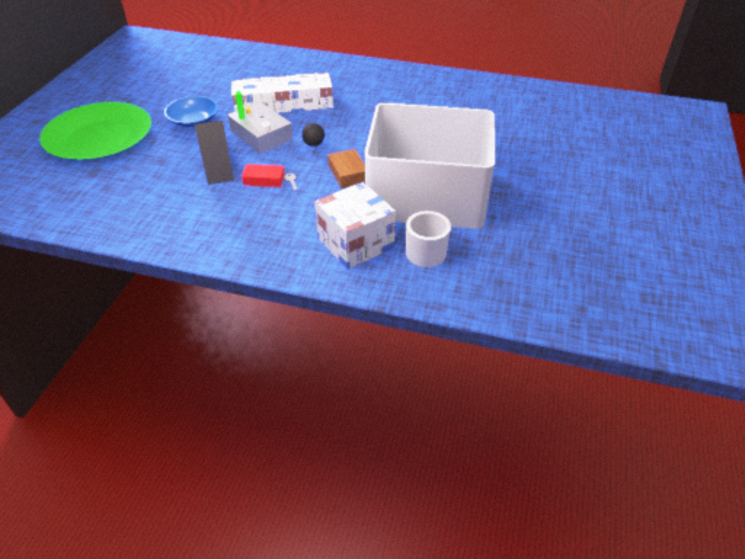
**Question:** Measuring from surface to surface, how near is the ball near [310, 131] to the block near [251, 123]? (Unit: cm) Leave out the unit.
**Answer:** 2.3

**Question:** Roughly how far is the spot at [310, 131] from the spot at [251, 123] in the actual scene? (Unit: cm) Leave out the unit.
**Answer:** 11.6

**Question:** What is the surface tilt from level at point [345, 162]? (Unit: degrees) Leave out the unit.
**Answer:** 0

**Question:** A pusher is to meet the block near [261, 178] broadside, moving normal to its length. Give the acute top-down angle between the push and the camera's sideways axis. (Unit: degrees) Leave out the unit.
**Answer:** 86

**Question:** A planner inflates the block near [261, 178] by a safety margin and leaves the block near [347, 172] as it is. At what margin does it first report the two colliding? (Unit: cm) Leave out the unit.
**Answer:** 8.0

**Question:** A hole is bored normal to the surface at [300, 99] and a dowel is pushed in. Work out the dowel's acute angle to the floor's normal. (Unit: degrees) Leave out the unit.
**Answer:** 90

